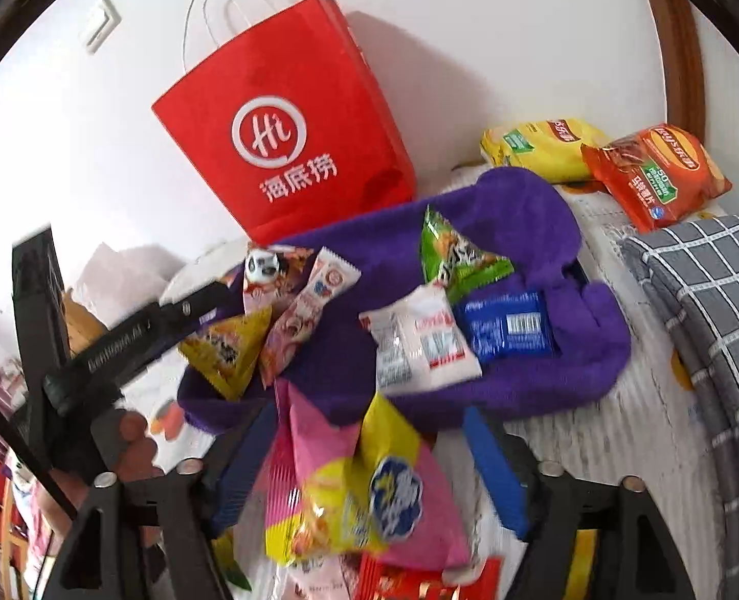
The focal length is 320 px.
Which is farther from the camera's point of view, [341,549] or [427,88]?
[427,88]

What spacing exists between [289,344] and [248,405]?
6.2 cm

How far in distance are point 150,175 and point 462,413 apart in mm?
598

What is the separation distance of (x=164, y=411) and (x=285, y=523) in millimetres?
251

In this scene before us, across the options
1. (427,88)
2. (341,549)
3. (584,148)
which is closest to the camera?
(341,549)

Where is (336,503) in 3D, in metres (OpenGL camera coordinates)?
(-0.013, -0.077, -0.101)

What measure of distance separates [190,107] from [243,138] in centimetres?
7.9

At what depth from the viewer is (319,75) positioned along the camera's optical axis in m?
0.24

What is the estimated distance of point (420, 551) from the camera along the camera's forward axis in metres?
0.11

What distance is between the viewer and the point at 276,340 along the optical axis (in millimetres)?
250

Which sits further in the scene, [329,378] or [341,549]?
[329,378]

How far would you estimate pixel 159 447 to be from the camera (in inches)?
9.88

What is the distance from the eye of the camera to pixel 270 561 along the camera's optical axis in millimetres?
143

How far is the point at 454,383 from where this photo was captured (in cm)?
18.3

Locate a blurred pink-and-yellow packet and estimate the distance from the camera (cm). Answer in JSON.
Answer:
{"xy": [354, 501], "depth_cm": 10.2}

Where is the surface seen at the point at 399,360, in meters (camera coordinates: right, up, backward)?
(0.019, -0.039, -0.198)

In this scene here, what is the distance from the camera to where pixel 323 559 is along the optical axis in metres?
0.12

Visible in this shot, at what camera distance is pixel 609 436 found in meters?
0.13
